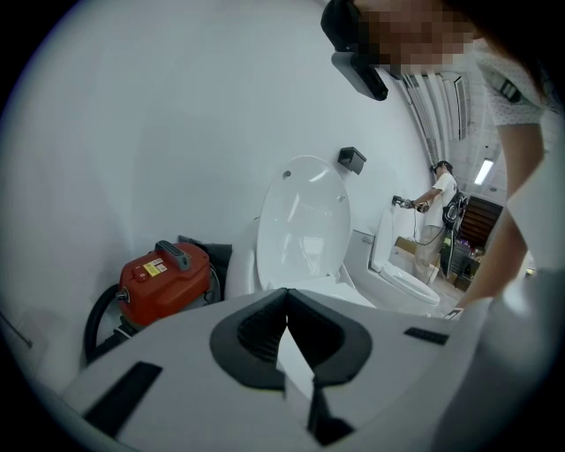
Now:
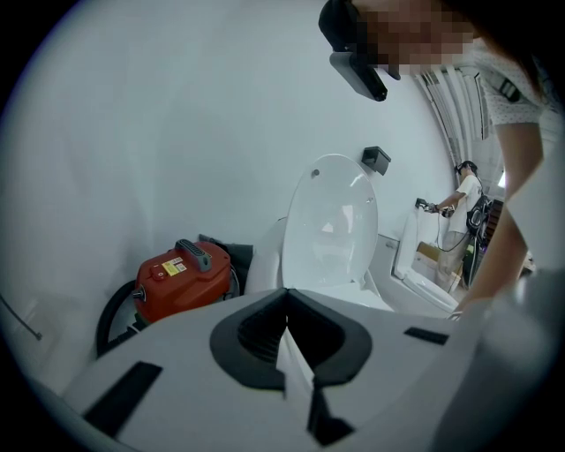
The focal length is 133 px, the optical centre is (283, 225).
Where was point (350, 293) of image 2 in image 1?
[327, 287]
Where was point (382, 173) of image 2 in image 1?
[357, 172]
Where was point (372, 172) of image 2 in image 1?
[348, 171]
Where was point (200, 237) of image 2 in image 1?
[180, 238]
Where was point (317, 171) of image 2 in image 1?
[288, 172]
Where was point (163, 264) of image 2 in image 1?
[145, 265]
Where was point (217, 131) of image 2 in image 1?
[195, 132]
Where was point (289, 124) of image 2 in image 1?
[266, 126]
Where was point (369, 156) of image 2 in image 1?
[345, 156]
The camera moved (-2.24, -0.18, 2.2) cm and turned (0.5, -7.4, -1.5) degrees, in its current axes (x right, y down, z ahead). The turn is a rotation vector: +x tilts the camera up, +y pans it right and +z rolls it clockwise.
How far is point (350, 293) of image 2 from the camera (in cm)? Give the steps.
Same point in image 1: (327, 287)
Lens distortion: too large to triangulate
Depth ≈ 36.3 cm
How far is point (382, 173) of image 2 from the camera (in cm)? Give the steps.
Same point in image 1: (357, 172)
Lens distortion: too large to triangulate
Depth ≈ 70.3 cm
